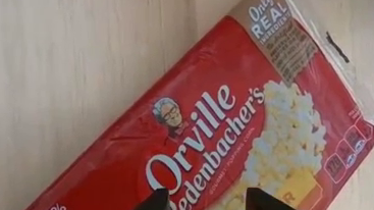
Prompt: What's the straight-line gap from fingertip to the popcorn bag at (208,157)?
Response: Distance is 29 millimeters.

